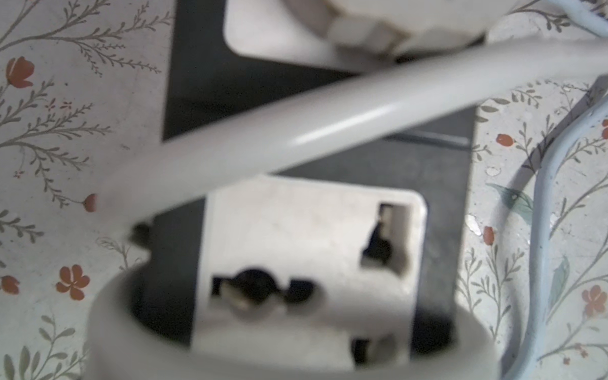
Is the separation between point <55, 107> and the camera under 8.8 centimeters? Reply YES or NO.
NO
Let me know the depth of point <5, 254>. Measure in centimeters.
About 15.9 centimeters.
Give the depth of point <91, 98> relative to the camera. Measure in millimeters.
158 millimeters, roughly.
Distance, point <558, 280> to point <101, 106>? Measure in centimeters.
It comes to 24.7 centimeters.
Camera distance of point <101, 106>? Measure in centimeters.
15.9 centimeters, roughly.
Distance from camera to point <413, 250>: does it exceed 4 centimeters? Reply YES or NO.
YES
